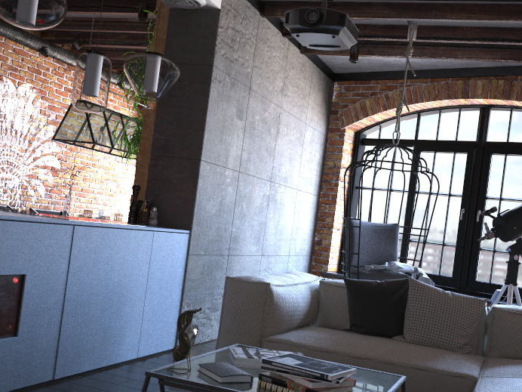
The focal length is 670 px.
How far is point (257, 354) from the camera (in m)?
2.625
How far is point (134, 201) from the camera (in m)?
4.647
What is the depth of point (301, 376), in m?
2.244
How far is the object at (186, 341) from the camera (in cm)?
231.3
